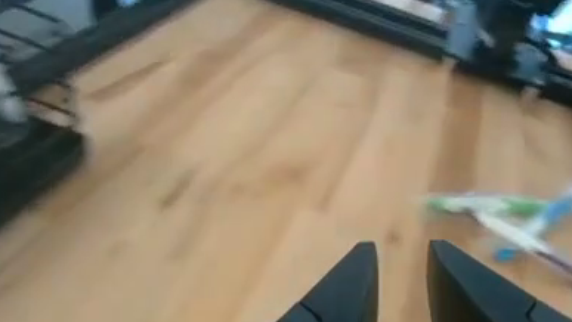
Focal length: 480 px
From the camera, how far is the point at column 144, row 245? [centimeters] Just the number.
31.1
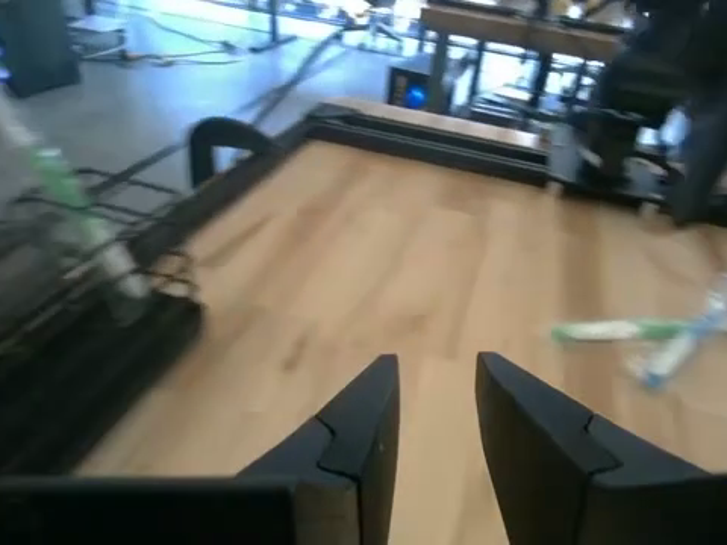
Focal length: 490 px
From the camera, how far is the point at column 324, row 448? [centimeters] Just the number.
6.4
